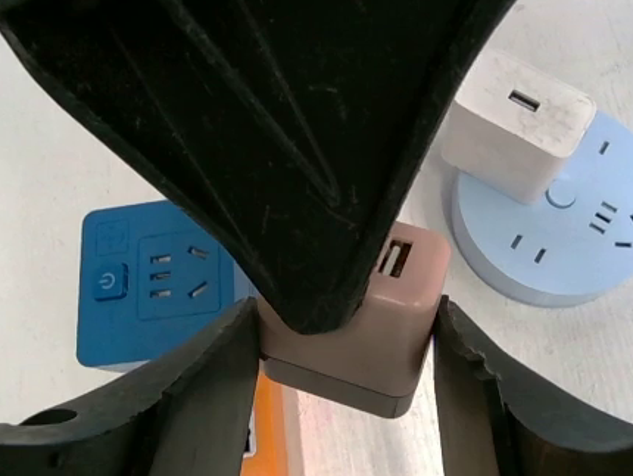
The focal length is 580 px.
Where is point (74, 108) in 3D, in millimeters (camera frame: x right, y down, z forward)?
(-33, -18, 84)

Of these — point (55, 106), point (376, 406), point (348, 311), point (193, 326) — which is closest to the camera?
point (348, 311)

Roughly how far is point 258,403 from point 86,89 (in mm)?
198

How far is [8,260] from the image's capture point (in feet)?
1.060

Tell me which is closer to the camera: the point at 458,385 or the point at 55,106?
the point at 458,385

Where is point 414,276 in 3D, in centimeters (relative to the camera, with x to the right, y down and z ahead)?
(2.1, 0.8, 12.0)

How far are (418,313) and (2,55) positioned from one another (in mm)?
345

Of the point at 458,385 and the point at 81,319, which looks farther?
the point at 81,319

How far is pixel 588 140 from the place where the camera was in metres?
0.275

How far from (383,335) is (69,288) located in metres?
0.240

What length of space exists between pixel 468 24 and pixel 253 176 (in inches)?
1.61

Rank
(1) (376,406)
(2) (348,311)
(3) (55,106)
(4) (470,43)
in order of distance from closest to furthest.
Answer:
(4) (470,43), (2) (348,311), (1) (376,406), (3) (55,106)

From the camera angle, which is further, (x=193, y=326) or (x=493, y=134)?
(x=493, y=134)

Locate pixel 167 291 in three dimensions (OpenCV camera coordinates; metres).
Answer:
(-0.053, 0.019, 0.211)

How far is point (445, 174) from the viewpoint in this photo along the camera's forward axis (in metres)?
0.309

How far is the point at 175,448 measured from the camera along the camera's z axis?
3.35 inches

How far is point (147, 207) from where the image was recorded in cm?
22.2

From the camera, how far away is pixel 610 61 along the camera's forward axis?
0.318m

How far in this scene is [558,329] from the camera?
27.9 centimetres

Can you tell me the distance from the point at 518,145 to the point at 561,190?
0.057 meters

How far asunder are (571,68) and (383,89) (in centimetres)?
28.7

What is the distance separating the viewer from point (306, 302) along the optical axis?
11.0 centimetres

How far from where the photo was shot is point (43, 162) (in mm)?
338
